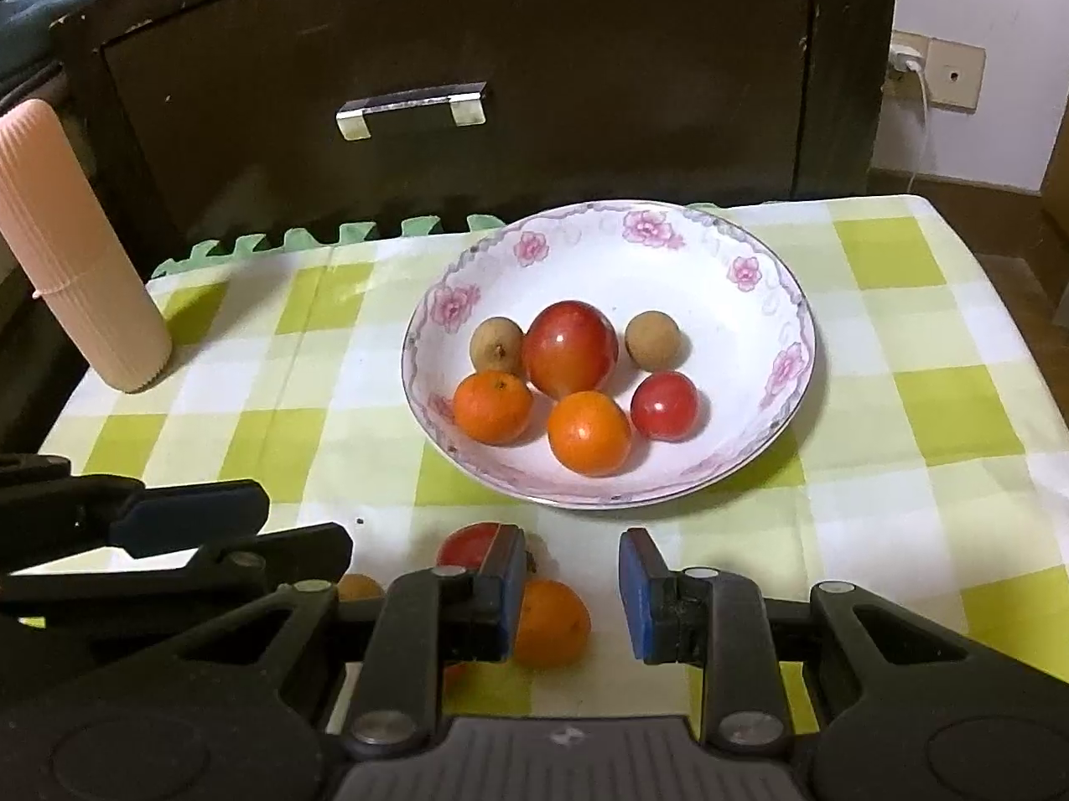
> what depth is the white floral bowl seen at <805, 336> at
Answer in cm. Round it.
about 26 cm
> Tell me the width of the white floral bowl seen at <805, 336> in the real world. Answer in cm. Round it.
about 18 cm
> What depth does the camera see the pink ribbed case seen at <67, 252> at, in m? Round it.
about 0.25 m
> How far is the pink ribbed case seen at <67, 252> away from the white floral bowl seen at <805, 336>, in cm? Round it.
about 37 cm
